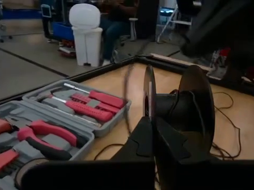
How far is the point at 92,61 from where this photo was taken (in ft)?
9.295

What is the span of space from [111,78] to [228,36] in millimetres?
428

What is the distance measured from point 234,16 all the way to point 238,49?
0.418 metres

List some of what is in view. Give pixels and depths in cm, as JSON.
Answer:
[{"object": "hub", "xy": [180, 105], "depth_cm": 12.8}]

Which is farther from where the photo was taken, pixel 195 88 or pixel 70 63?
pixel 70 63

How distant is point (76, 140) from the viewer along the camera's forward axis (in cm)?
27.1

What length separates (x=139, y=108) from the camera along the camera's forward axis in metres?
0.400

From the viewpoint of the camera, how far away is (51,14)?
142.90 inches

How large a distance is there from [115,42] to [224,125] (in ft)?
8.513

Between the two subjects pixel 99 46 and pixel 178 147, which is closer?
pixel 178 147

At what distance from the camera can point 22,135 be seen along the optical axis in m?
0.273

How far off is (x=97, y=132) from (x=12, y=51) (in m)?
3.846

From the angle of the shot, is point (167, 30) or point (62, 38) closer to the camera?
point (62, 38)

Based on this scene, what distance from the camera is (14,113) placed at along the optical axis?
32.2 cm

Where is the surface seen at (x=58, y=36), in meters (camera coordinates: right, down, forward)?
(-1.301, -1.124, 3.357)

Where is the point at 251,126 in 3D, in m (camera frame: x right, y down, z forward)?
(0.275, 0.071, 0.358)

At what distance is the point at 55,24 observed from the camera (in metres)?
3.269

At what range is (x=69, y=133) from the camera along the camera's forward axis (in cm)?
27.9
